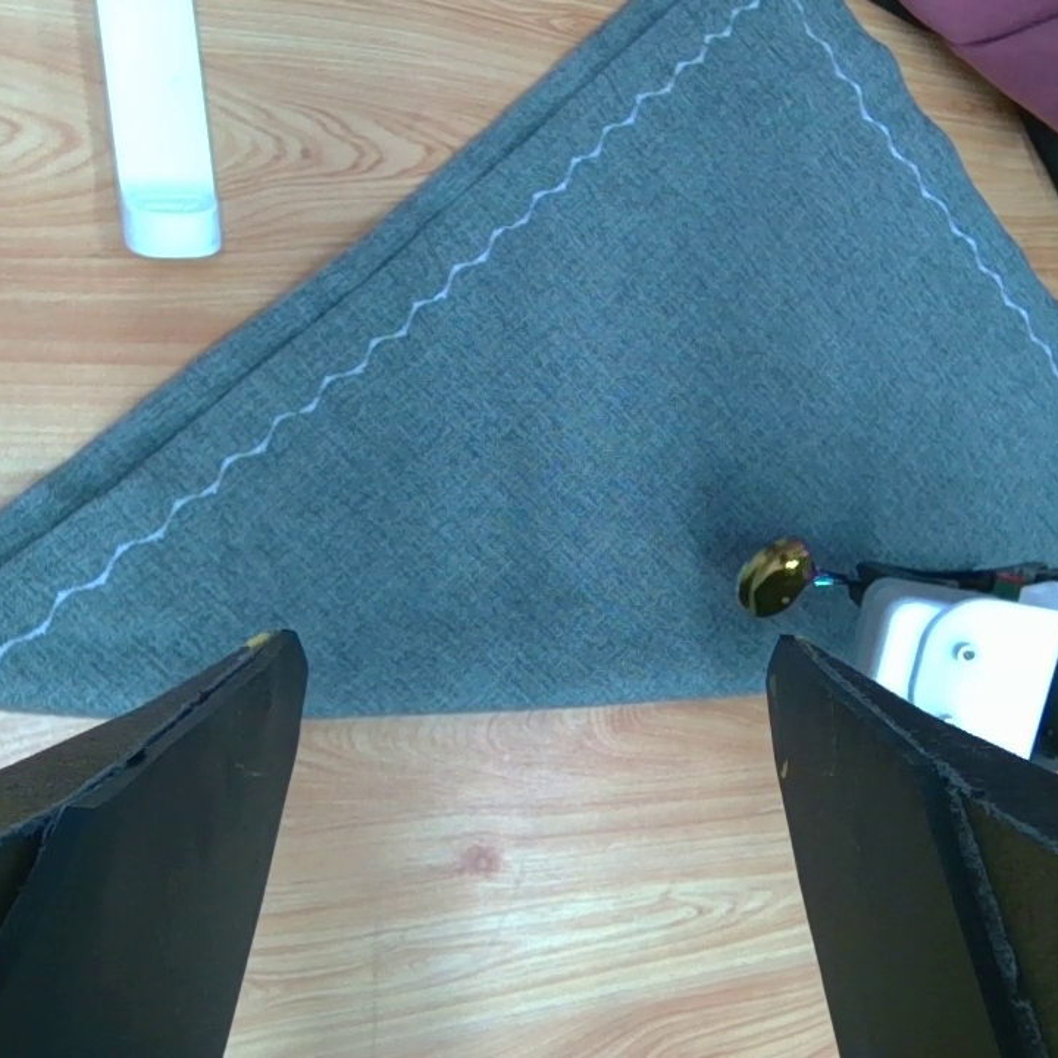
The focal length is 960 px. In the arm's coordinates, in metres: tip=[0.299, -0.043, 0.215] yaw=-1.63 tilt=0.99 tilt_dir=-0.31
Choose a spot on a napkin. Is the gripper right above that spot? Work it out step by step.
Napkin: pixel (579, 397)
Going straight down, the gripper lands at: (335, 626)
Offset right in the image ≈ 0.094 m
Offset up in the image ≈ 0.090 m
Image right, in the arm's axes = (cos(yaw), sin(yaw)) = (cos(-1.63), sin(-1.63)) = (-0.059, -0.998)
Image up, in the arm's axes = (-sin(yaw), cos(yaw)) = (0.998, -0.059)
Move = offset right × image right + offset up × image up = 0.094 × (-0.059, -0.998) + 0.090 × (0.998, -0.059) = (0.084, -0.099) m
Target = tip + move = (0.299, -0.043) + (0.084, -0.099) = (0.383, -0.142) m
Distance to move = √(0.084² + (-0.099)²) = 0.130 m
Lined up (within 0.02 m)? 0.130 ≥ 0.02, so no
